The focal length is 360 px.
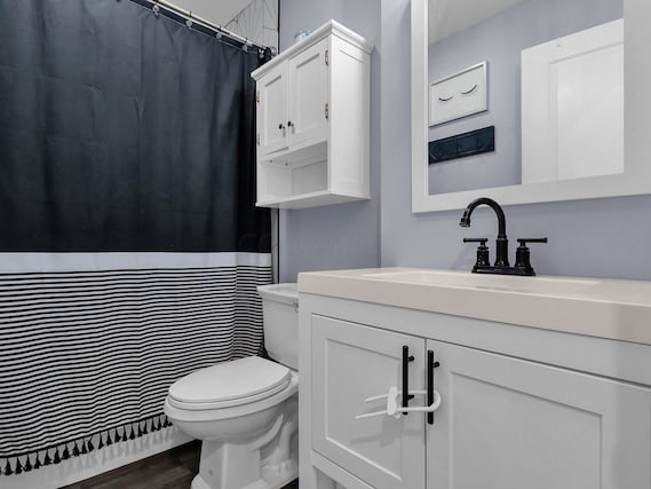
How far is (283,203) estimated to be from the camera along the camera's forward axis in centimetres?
171

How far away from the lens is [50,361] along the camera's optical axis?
1316mm

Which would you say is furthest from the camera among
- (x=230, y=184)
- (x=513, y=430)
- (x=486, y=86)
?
(x=230, y=184)

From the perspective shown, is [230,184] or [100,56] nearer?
[100,56]

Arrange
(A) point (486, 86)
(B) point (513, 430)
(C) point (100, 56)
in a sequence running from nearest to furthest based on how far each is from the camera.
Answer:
(B) point (513, 430) < (A) point (486, 86) < (C) point (100, 56)

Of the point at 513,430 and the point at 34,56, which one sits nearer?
the point at 513,430

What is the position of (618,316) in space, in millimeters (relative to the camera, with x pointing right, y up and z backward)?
(420, -104, -535)

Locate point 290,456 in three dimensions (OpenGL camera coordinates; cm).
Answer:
(-15, -89, -151)

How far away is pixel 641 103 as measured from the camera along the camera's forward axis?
910 millimetres

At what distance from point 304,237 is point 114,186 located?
90cm

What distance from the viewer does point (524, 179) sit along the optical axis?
1106 mm

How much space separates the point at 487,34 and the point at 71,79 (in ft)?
5.03

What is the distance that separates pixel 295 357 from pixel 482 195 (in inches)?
39.0

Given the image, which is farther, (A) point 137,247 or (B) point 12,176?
(A) point 137,247

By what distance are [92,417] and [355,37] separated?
1.87 m

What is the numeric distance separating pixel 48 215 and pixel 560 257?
5.69 ft

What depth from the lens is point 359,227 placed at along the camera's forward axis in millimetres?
1624

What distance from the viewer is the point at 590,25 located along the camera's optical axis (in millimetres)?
997

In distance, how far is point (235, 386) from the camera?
1298 mm

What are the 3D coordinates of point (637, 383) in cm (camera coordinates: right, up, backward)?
(44, -20, -53)

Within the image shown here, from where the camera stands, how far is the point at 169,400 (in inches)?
49.9

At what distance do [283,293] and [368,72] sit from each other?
3.36 feet

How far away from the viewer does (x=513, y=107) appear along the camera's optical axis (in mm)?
1144
